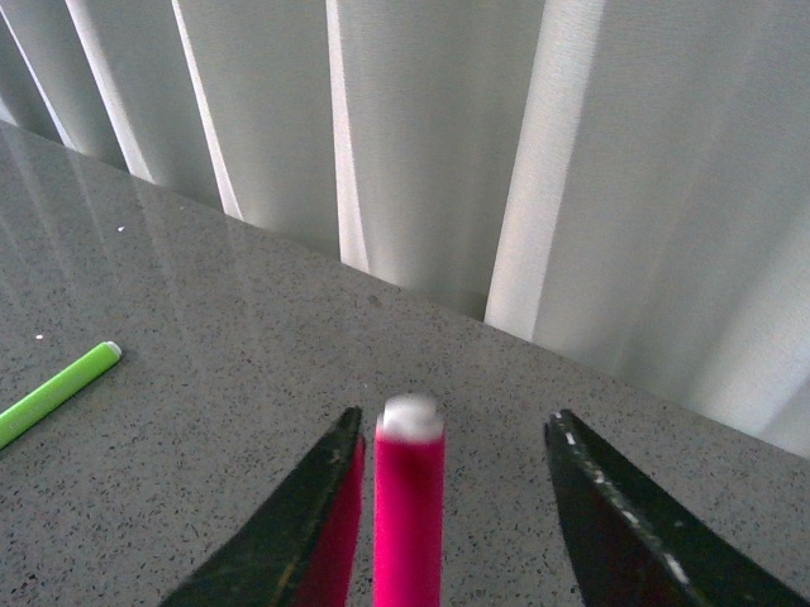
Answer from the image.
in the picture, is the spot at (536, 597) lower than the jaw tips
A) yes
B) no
A

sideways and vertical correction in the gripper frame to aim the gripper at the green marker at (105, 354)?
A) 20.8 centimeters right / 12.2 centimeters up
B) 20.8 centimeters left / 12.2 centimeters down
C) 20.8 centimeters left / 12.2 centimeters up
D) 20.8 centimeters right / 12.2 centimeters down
B

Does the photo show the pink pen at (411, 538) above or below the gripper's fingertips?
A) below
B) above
A

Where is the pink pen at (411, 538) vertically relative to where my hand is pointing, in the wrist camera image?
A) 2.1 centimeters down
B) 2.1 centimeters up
A

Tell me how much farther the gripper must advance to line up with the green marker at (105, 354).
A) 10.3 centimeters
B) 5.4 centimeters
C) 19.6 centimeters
C

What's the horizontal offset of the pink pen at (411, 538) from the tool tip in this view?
0.7 centimeters left.

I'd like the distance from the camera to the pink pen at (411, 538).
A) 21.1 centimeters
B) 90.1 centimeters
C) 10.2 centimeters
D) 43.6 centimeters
C

